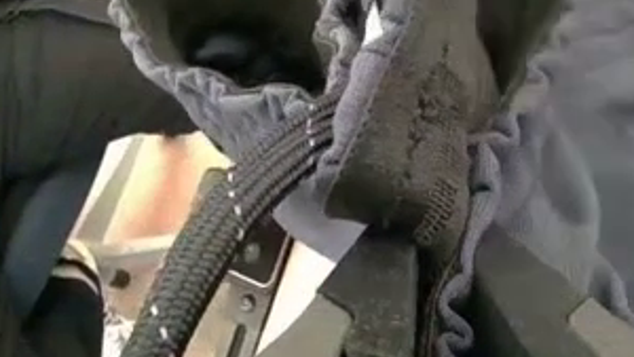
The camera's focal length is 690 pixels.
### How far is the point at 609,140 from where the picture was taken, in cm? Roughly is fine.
30cm

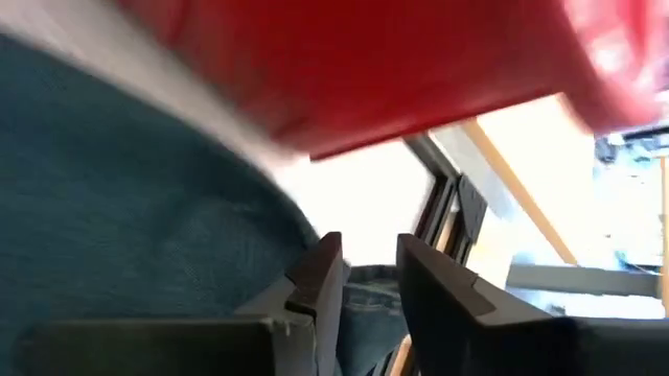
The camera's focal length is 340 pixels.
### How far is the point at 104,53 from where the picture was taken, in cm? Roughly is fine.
21cm

